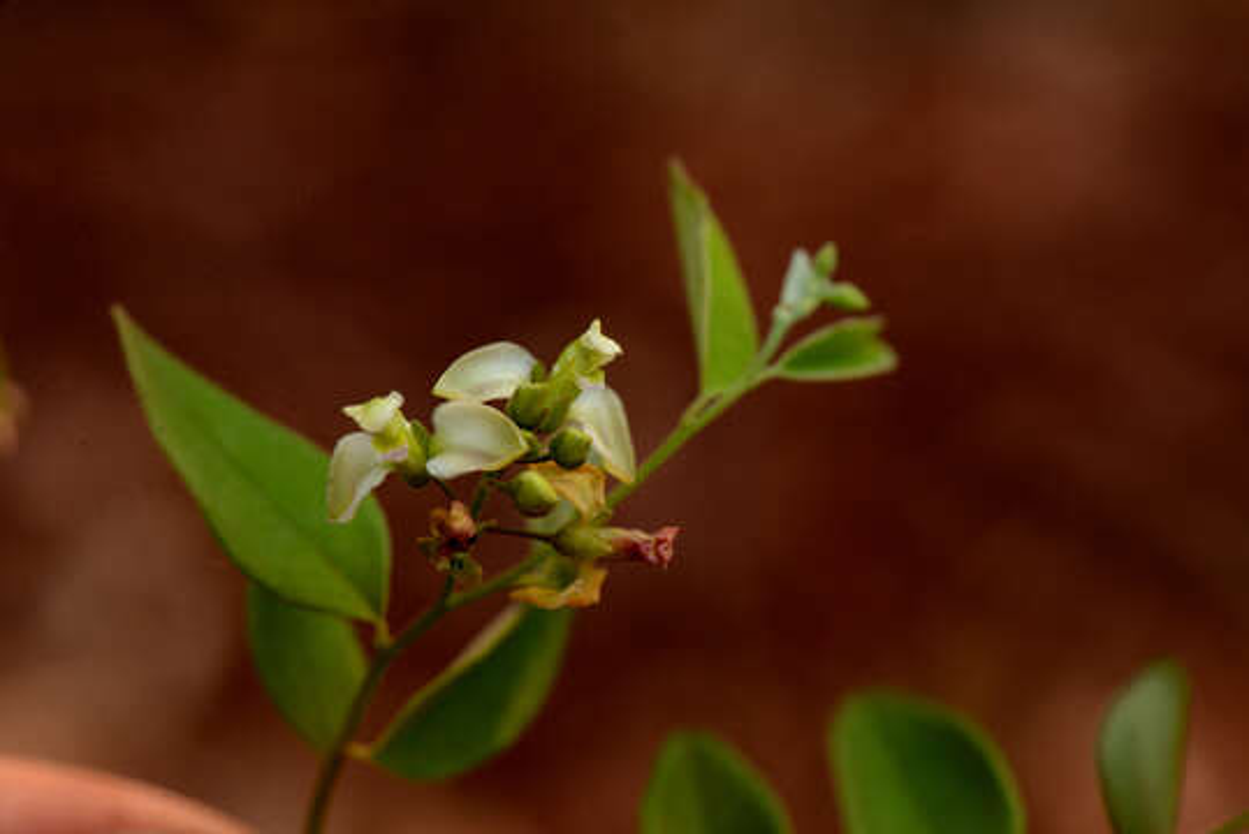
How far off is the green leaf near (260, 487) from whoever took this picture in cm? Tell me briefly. About 12.3 centimetres from the camera.
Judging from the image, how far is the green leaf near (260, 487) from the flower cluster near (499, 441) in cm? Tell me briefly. 2.1 centimetres or so.
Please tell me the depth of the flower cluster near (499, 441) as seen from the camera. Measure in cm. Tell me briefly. It's about 10.9 centimetres away.
